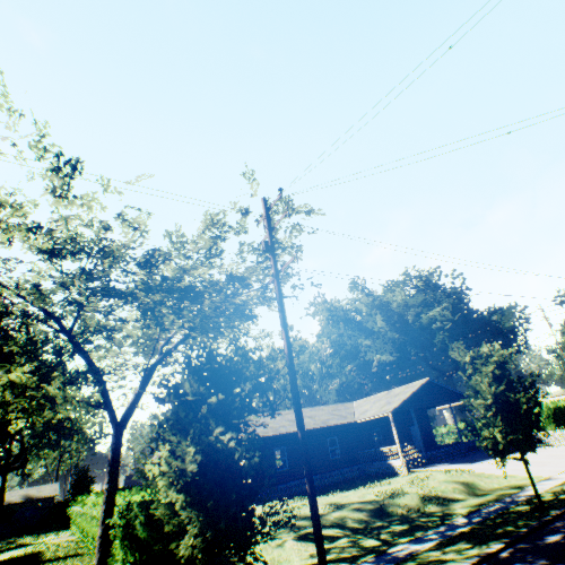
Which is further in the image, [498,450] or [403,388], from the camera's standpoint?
[403,388]

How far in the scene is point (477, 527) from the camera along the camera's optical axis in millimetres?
12265

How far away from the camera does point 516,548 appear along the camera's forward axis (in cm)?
997

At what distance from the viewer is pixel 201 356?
9.27 meters

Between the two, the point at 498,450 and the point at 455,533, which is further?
the point at 498,450

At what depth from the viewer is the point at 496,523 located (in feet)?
39.9

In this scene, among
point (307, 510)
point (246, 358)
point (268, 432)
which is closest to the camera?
point (307, 510)

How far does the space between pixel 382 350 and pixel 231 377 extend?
7276 centimetres

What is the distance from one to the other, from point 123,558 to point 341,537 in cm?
829

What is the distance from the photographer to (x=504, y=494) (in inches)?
652

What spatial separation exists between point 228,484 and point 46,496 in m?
88.4

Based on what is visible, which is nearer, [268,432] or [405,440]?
[268,432]

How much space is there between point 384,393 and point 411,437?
4.99m

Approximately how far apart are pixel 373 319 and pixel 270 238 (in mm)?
69292

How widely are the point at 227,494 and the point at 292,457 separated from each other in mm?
22662

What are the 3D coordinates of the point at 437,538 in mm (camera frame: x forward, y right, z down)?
(12036, 5365, 8816)

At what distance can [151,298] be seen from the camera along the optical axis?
12476 mm

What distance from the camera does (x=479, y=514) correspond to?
13.7 m

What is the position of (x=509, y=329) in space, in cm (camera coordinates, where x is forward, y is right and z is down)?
(6776, 4457, 933)

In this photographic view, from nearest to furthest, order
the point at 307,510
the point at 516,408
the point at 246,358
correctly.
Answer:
the point at 516,408 → the point at 307,510 → the point at 246,358

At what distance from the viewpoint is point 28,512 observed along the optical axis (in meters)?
44.7

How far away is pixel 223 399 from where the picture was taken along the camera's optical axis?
353 inches

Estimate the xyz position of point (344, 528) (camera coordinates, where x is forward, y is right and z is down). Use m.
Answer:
(15.39, 2.70, 10.61)
